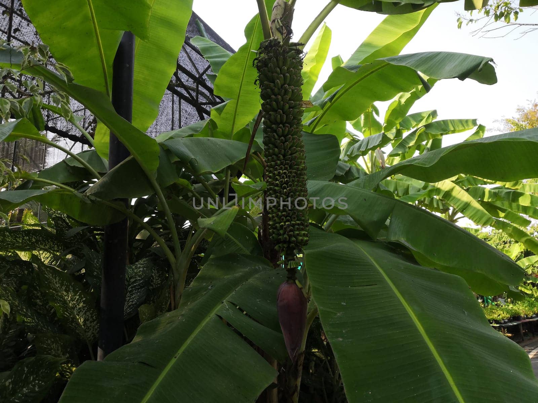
distance from the spot at (526, 149) to the black metal pole at pixel (116, 230): 2.12m
line length the bunch of green banana at pixel (284, 147) to the large green banana leaf at pixel (423, 235): 0.79m
the black metal pole at pixel (116, 230)-the large green banana leaf at pixel (423, 235) closer to camera: The large green banana leaf
the spot at (106, 345) ↔ the spot at (368, 0) distance: 2.36m
depth reading for the spot at (368, 0): 2.40m
